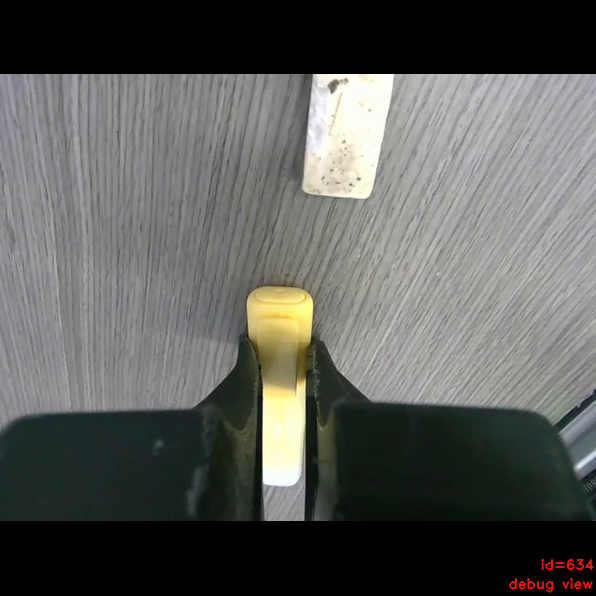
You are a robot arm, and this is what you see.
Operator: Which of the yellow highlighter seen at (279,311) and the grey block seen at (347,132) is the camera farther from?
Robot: That's the yellow highlighter.
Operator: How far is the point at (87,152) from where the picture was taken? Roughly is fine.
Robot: About 0.11 m from the camera.
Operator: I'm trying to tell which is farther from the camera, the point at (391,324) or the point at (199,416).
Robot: My answer is the point at (391,324).
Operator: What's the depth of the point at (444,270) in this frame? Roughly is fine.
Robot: Looks like 0.13 m.
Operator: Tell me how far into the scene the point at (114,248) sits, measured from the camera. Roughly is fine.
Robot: About 0.13 m from the camera.
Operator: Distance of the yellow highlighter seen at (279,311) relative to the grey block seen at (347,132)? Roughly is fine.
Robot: The distance is about 0.06 m.
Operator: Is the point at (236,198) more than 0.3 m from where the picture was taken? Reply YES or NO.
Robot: NO
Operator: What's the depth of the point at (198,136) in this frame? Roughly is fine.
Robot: Depth: 0.11 m.
